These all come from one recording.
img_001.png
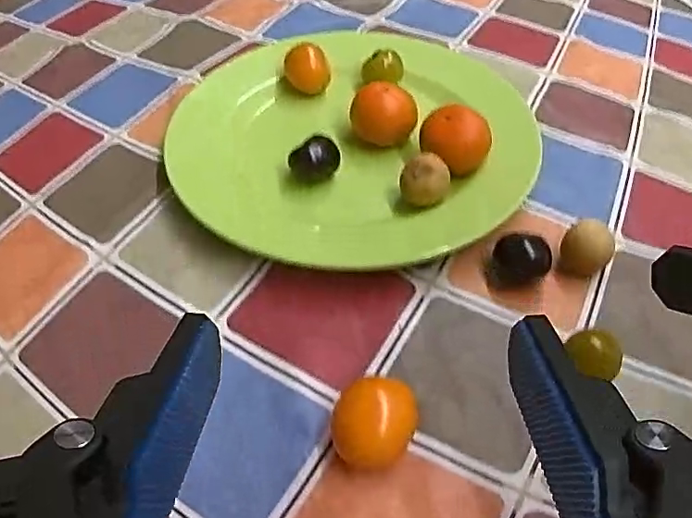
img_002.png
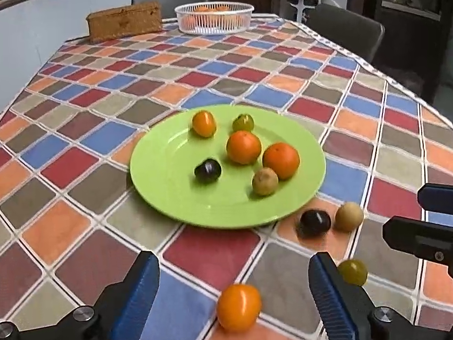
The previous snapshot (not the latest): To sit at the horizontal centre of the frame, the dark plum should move left.
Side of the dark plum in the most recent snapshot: right.
